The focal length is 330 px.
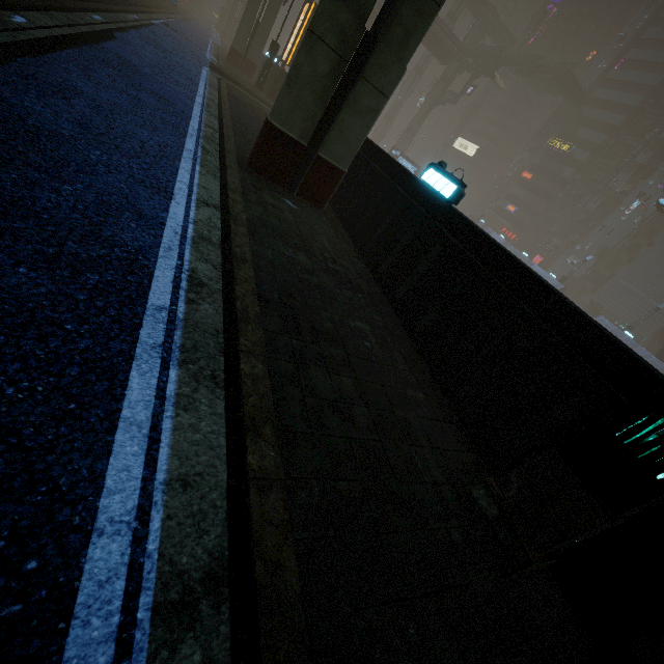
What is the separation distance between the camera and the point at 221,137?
8.64 meters

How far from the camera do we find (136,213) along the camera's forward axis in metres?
3.88

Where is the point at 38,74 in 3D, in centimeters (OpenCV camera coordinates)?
(-453, -399, 514)

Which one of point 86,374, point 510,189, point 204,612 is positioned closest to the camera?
point 204,612

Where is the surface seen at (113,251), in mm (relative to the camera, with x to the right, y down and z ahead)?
(-2101, -773, 3193)

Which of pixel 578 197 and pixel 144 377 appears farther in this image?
pixel 578 197

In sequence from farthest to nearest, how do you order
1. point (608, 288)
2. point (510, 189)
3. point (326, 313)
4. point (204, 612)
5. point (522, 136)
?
point (522, 136), point (510, 189), point (608, 288), point (326, 313), point (204, 612)

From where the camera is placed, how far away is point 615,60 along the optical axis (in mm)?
57312

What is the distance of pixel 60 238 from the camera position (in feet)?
9.64

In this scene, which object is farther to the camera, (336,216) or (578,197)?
(578,197)

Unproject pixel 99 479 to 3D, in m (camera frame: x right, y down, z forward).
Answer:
(-1.27, 0.81, 1.82)

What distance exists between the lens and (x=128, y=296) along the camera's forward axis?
9.47 ft

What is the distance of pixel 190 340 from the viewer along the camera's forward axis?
9.57 feet

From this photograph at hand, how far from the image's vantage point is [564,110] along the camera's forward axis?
6175 cm

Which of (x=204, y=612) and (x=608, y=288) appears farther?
(x=608, y=288)

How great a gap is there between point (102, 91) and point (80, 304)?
5970mm

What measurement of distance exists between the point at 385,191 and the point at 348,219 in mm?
1377

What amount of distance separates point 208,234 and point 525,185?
75.0 m

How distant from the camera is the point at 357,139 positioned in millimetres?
7965

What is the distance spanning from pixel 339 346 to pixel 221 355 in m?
1.67

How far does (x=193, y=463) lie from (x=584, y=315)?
4.31 meters

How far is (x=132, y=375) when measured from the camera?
2.37m

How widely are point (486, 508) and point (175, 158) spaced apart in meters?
6.88
